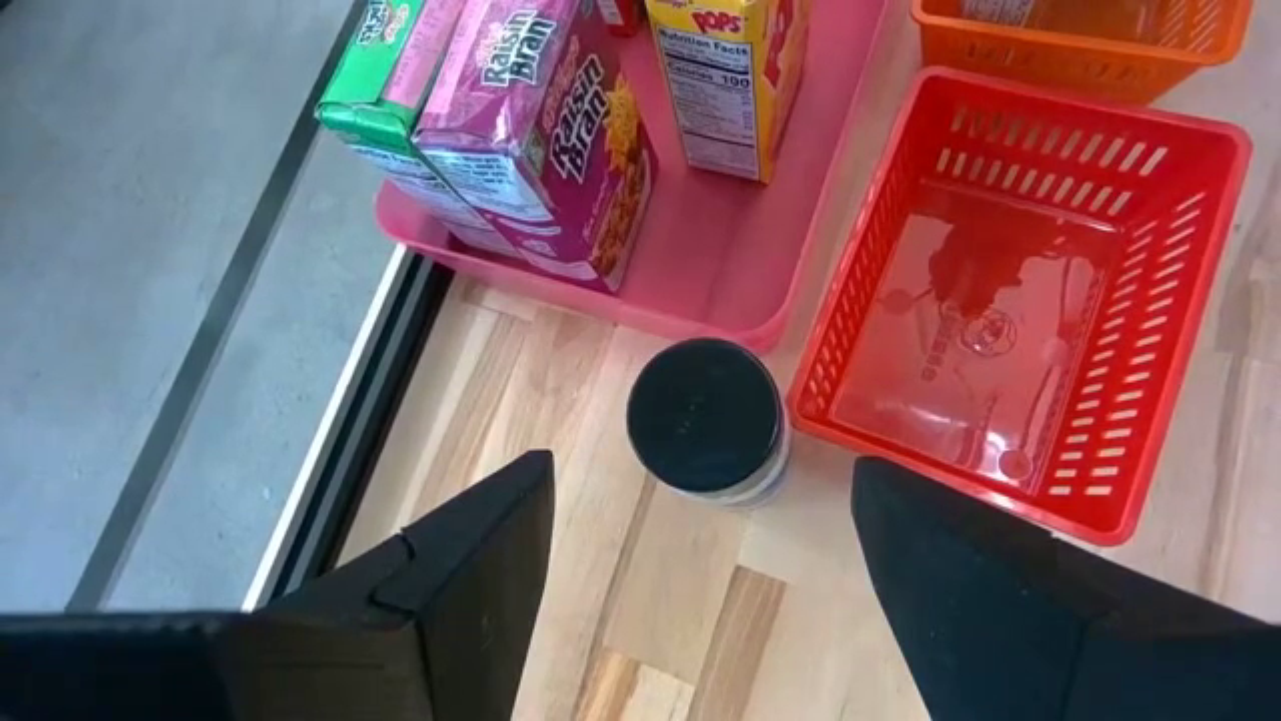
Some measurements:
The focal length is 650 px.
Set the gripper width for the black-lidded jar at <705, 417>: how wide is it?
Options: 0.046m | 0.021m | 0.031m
0.046m
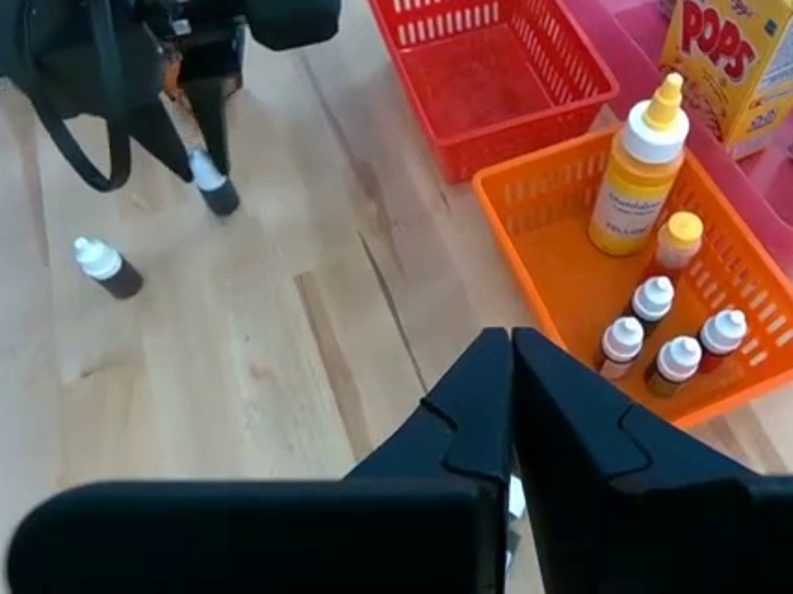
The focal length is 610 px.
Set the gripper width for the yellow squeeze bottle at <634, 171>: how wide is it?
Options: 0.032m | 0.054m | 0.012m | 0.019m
0.032m
